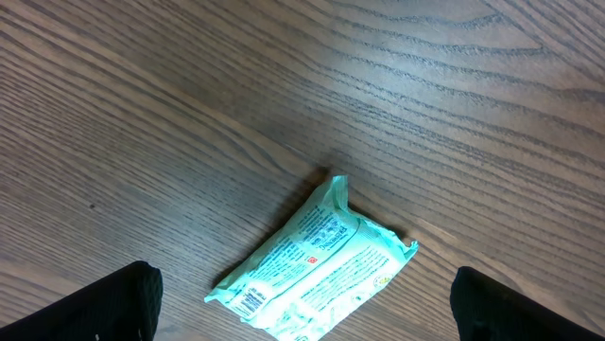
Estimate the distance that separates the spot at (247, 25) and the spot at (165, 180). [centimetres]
10.6 centimetres

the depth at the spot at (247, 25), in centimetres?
16.6 centimetres

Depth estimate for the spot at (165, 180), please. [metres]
0.194 metres

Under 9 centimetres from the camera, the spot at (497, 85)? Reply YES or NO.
NO

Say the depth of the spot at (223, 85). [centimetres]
17.6 centimetres

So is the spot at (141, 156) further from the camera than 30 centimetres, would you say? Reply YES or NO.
NO

